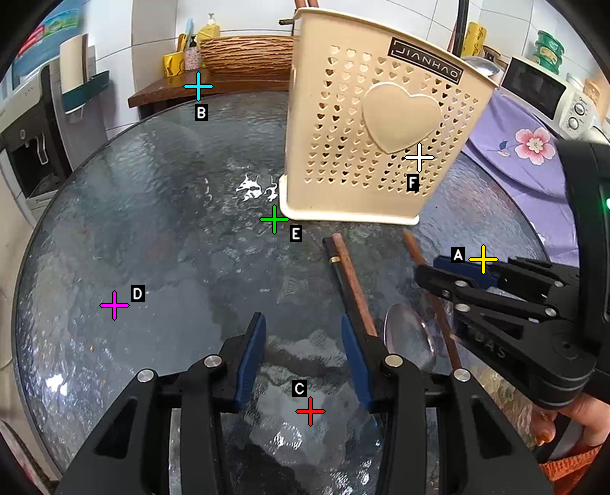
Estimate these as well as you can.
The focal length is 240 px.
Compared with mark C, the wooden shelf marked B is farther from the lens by four hundred three millimetres.
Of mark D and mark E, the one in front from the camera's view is mark D.
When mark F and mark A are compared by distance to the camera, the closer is mark F.
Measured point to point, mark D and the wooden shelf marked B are six hundred sixty-four millimetres apart.
